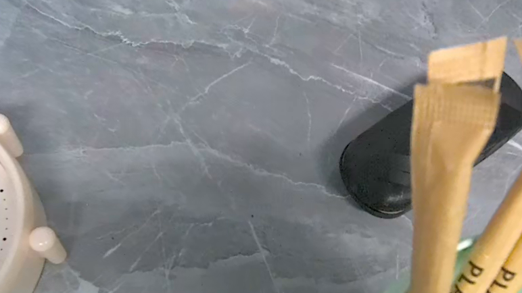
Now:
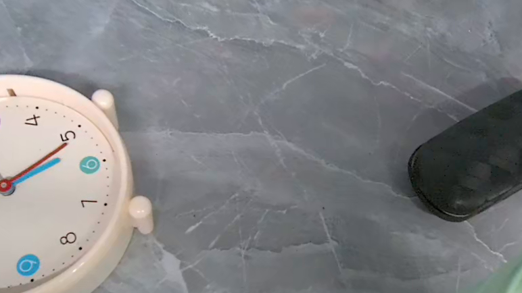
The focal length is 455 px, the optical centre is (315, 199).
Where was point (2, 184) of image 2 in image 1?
out of view
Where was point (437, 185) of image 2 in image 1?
[366, 184]
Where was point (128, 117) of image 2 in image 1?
[34, 138]
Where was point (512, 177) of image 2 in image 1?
hidden
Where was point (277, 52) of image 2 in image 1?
[198, 53]
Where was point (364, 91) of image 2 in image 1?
[293, 87]
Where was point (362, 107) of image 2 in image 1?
[292, 104]
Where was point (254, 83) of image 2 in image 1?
[174, 88]
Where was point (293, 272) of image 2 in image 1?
[222, 287]
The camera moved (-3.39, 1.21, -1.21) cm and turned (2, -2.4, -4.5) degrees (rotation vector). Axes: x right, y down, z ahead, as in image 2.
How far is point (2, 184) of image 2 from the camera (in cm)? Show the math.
Match in image 1: out of view, so can't triangulate
Depth ≈ 23.4 cm
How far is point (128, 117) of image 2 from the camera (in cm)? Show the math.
Match in image 1: (34, 138)
Lens distortion: small
Corrected for the turn = (34, 138) rotated by (-2, 2.4, 4.5) degrees = (66, 135)
Parallax in x = 66 - 128 = -62 px
Pixels from centre = 66 - 315 = -249 px
Depth = (focal length · move right - pixels from centre · move ahead) / parallax = (455 · (-3.39) - (-249) · (-1.21)) / (-62) = (-1542.45 - 301.29) / (-62) = -1843.74 / (-62) = 29.7 cm
